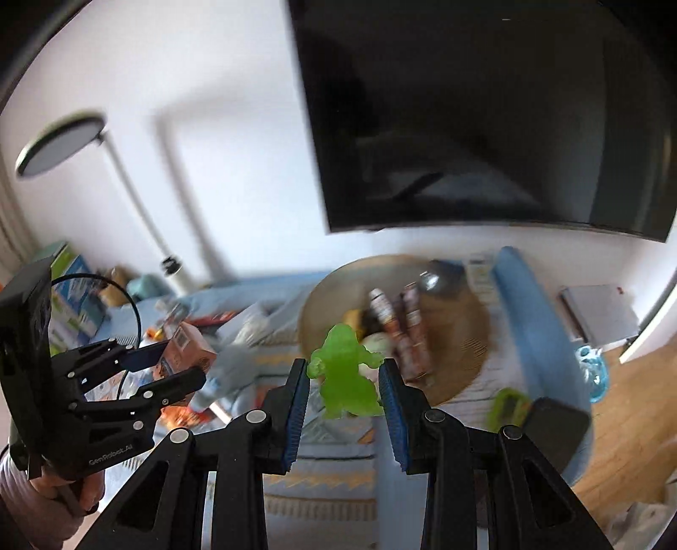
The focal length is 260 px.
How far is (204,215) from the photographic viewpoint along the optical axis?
443mm

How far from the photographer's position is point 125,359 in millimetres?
179

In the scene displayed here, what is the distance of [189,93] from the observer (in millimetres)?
270

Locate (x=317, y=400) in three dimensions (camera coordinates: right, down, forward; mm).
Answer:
(-35, 157, 356)

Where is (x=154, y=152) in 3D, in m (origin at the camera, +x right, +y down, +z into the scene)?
(-0.341, -0.257, 0.335)

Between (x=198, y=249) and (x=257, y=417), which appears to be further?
(x=198, y=249)

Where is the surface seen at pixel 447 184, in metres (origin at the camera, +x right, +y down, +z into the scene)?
(0.138, -0.141, 0.299)

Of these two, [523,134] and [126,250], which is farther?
[126,250]

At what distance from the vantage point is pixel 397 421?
0.264ft

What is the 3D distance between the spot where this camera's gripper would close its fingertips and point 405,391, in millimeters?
43

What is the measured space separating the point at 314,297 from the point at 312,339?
6.7 cm

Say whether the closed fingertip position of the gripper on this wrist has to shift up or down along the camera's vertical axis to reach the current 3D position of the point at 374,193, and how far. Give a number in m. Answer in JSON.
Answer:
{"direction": "up", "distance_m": 0.163}

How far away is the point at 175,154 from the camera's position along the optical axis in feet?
1.13

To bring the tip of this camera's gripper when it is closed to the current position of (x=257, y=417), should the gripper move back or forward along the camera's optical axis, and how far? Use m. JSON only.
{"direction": "back", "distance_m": 0.055}

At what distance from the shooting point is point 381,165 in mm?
285

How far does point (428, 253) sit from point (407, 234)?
2.70 inches

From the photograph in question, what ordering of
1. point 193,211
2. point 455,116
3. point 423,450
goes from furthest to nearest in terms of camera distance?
point 193,211, point 455,116, point 423,450

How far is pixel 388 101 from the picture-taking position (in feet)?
0.75

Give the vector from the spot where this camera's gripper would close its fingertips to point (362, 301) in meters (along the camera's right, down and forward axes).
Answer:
(0.037, -0.022, 0.329)

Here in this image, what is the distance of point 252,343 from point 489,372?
39.4 cm

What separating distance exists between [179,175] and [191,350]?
352 mm

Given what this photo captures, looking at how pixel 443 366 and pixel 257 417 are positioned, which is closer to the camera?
pixel 257 417

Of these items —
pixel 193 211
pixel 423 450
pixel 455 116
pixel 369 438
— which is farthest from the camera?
pixel 193 211

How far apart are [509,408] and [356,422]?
0.710 ft

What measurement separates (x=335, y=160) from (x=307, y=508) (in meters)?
0.43

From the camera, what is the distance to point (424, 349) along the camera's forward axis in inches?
13.73

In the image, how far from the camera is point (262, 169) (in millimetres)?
387
